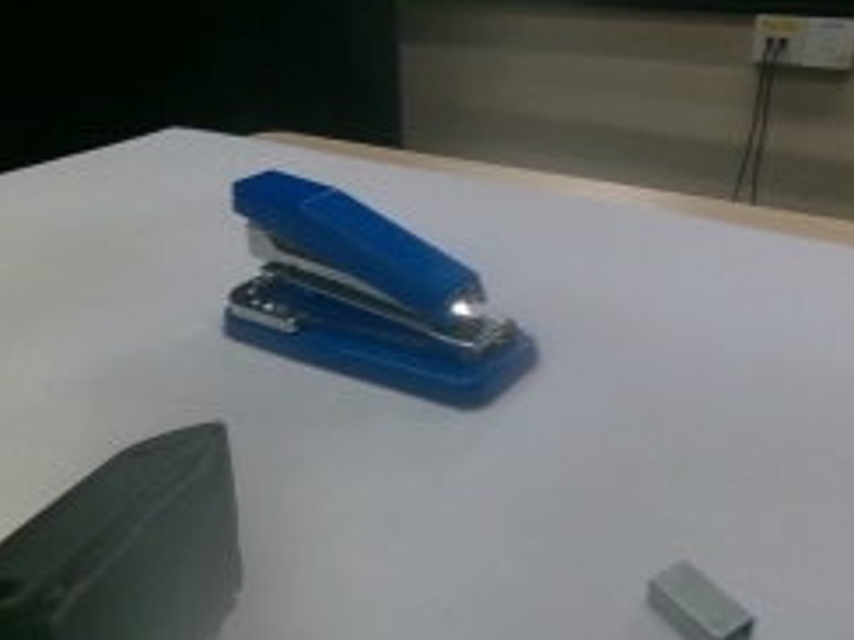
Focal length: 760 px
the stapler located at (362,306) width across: 5.8 cm
